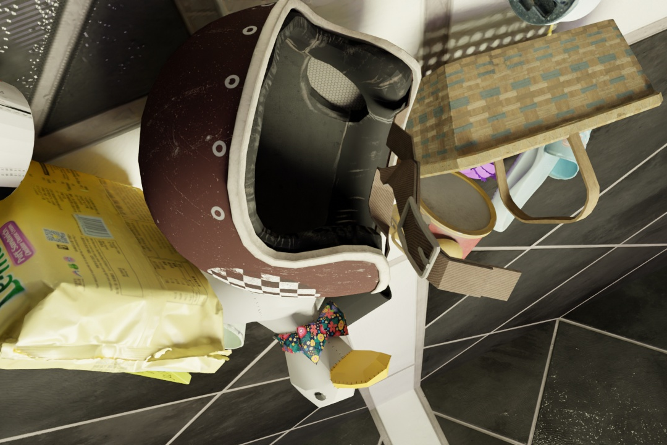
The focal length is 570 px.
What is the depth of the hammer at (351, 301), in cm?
71.6
